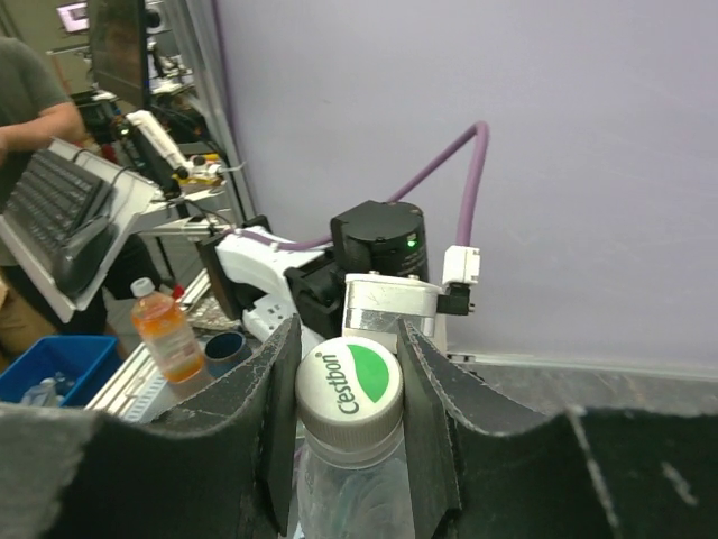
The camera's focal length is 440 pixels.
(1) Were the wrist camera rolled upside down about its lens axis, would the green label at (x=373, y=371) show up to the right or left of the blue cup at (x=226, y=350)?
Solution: left
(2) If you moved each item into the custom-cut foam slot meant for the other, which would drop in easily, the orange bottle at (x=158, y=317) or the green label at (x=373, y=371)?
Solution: the green label
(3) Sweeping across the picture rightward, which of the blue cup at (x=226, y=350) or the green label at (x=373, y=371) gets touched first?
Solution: the blue cup
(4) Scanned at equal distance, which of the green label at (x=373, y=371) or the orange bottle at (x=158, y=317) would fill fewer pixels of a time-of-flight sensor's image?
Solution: the green label
